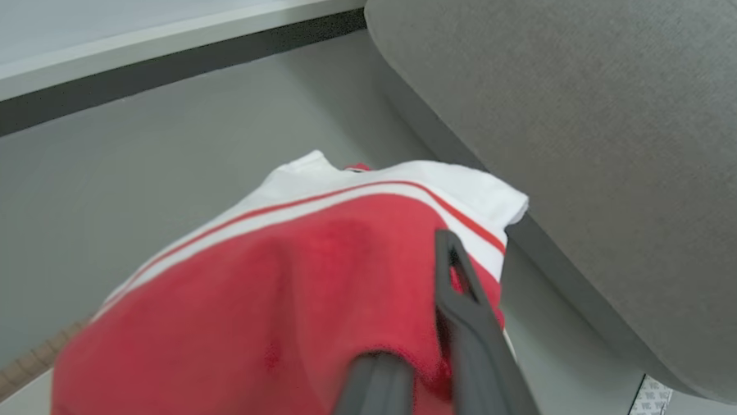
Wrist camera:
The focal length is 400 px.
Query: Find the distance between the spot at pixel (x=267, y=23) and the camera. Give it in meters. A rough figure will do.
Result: The spot at pixel (x=267, y=23) sits about 0.49 m away.
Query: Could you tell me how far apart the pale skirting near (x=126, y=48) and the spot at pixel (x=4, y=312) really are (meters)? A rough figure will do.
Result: It's about 0.25 m.
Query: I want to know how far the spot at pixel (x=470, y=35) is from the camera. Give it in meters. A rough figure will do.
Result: The camera is 0.34 m from the spot at pixel (x=470, y=35).
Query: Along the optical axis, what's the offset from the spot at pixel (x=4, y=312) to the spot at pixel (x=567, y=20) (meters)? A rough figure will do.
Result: Estimated -0.06 m.
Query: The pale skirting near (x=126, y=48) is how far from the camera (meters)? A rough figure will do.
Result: Maybe 0.41 m.
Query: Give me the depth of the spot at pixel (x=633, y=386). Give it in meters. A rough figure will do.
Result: Its depth is about 0.44 m.
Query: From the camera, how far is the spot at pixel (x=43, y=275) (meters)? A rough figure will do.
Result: About 0.35 m.
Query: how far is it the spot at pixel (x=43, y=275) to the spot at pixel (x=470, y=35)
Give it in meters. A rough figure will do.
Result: They're about 0.41 m apart.
